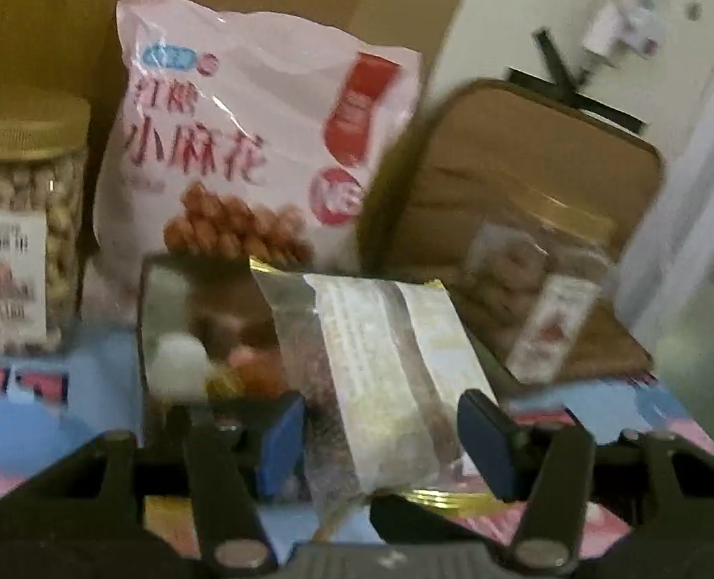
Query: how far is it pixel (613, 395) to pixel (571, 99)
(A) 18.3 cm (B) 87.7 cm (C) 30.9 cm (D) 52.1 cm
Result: C
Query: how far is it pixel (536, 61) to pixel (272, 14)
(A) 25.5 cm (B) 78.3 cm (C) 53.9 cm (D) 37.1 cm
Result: A
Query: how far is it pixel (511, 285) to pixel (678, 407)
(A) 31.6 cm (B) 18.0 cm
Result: A
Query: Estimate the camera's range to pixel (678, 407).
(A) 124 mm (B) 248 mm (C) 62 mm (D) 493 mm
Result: D
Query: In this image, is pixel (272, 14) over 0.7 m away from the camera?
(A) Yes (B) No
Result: B
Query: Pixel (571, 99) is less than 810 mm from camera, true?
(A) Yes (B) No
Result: A
